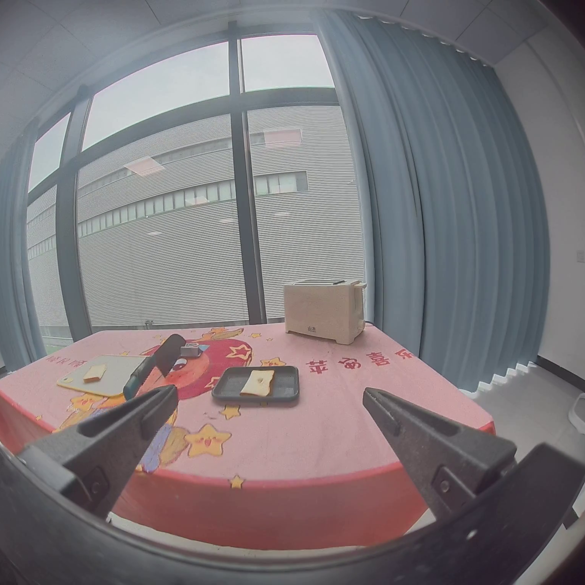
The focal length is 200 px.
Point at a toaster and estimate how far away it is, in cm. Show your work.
Pixel: (326, 309)
Edge pixels: (324, 279), (324, 338)
Size in pixels = 338 - 279 = 59 px
Physical size ≈ 16.4 cm
Distance = focal length × physical size / size in pixels = 200 × 16.4 / 59 = 55.6 cm
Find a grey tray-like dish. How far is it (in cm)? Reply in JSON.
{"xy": [285, 381], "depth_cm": 37.0}
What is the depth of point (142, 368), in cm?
33.4
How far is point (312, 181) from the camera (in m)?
0.96
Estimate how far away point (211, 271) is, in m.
1.12
